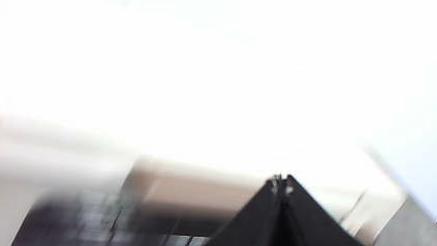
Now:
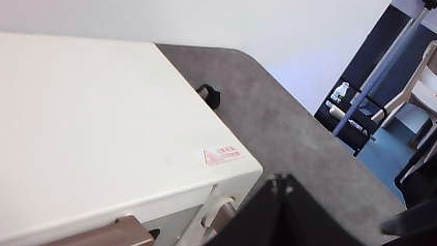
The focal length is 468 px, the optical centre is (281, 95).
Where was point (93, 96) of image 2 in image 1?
[270, 98]
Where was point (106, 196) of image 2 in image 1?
[285, 160]
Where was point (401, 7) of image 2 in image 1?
out of view
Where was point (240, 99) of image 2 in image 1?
hidden
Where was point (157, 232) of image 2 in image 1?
hidden
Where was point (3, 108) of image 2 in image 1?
[210, 82]
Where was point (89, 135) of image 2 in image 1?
[269, 119]
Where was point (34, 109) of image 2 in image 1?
[230, 90]
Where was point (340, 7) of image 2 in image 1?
out of view
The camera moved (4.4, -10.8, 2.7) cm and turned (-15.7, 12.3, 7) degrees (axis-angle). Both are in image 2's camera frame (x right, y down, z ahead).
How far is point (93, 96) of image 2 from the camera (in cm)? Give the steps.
Match in image 1: (270, 98)
Lens distortion: small
Corrected for the turn = (270, 98) rotated by (15.7, -12.3, -7) degrees = (157, -27)
Parallax in y = -27 − 96 = -123 px
Pixels from centre = -27 − 95 = -122 px
Depth = (focal length × move down − pixels from centre × move ahead) / parallax = (468 × (-10.8) − (-122) × 2.7) / (-123) = (-5054.4 − (-329.4)) / (-123) = -4725 / (-123) = 38.4 cm
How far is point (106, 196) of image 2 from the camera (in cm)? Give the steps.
Match in image 1: (285, 160)
Lens distortion: small
Corrected for the turn = (285, 160) rotated by (15.7, -12.3, -7) degrees = (183, 36)
Parallax in y = 36 − 196 = -160 px
Pixels from centre = 36 − 95 = -59 px
Depth = (focal length × move down − pixels from centre × move ahead) / parallax = (468 × (-10.8) − (-59) × 2.7) / (-160) = (-5054.4 − (-159.3)) / (-160) = -4895.1 / (-160) = 30.6 cm
